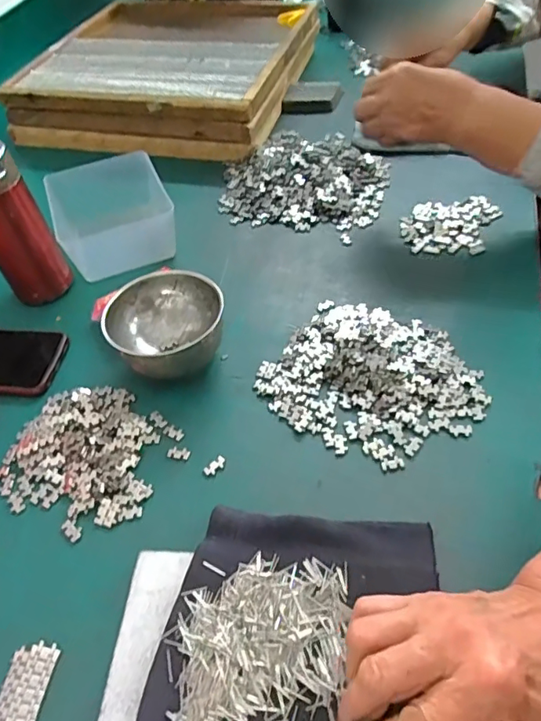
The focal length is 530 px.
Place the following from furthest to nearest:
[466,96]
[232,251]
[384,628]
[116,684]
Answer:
[232,251], [466,96], [116,684], [384,628]

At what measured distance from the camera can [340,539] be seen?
1.227ft

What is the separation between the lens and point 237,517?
0.39 m

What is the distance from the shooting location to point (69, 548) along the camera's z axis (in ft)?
1.31

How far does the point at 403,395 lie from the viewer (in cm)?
45.7

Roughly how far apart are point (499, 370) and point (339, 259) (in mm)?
211

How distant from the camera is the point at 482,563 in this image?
1.216 feet

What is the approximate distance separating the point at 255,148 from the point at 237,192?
8.0cm

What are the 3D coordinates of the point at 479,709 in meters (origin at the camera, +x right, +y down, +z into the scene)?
(0.092, 0.154, 0.234)

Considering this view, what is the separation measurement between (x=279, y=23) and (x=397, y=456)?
770mm

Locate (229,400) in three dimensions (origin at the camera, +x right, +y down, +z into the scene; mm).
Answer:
(-37, 36, 480)

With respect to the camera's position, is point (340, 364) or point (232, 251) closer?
point (340, 364)

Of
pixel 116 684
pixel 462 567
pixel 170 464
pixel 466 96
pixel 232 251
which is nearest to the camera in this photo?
pixel 116 684

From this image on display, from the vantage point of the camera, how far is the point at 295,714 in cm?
31.0

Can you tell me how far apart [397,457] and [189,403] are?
0.615 ft

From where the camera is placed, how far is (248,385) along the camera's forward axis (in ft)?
1.60

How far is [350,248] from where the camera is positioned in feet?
1.97

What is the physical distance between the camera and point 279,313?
541 millimetres

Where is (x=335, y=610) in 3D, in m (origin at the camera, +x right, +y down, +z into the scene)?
(0.043, 0.163, 0.344)

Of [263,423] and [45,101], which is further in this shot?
[45,101]

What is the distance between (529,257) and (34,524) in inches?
20.98

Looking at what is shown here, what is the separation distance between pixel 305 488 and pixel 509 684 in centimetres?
19.8

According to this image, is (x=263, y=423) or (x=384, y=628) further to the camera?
(x=263, y=423)
